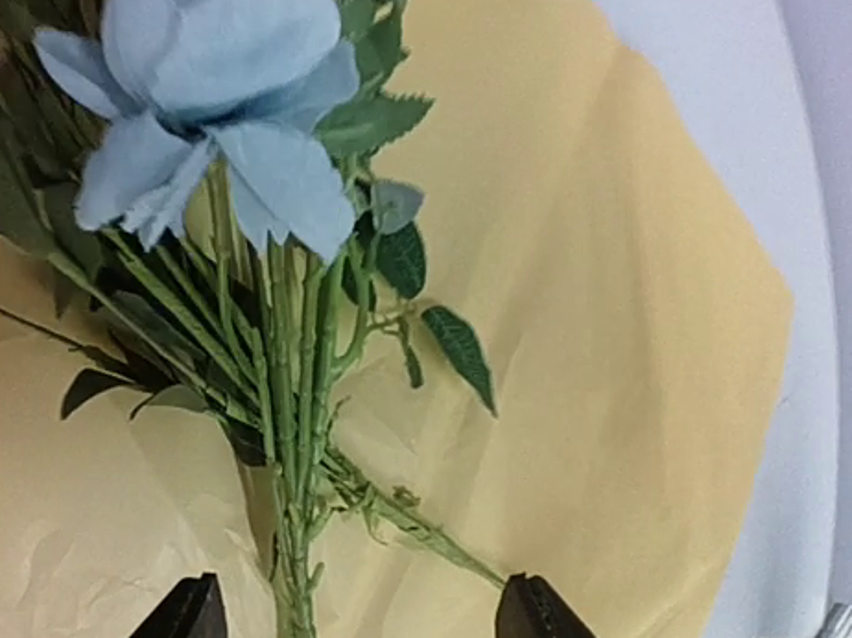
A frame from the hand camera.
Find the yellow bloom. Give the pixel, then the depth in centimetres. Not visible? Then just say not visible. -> not visible
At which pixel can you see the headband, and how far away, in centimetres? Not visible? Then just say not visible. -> not visible
